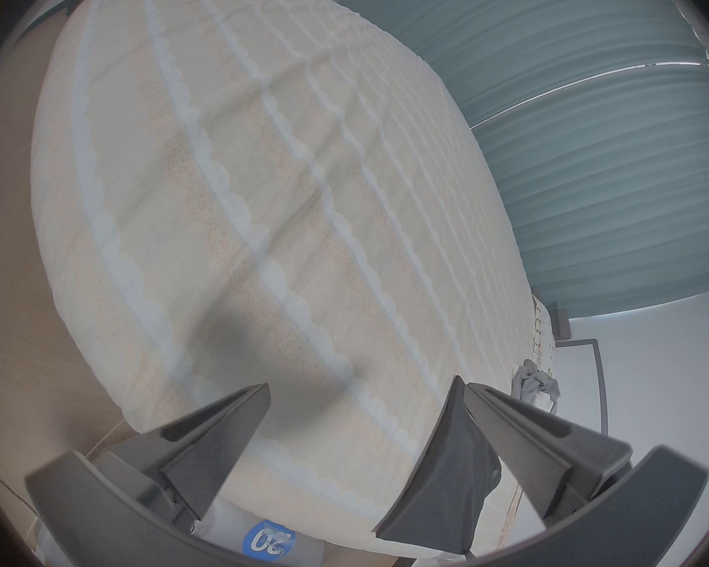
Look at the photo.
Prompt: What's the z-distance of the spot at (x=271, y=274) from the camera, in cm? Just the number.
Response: 13.5

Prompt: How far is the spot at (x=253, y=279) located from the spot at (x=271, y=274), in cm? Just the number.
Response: 1.3

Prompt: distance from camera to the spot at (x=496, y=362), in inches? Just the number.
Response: 15.9

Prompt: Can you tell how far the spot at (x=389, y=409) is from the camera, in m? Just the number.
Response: 0.180

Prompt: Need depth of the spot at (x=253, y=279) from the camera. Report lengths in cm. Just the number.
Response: 12.6

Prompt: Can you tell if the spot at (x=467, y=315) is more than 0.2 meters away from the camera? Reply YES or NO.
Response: YES.

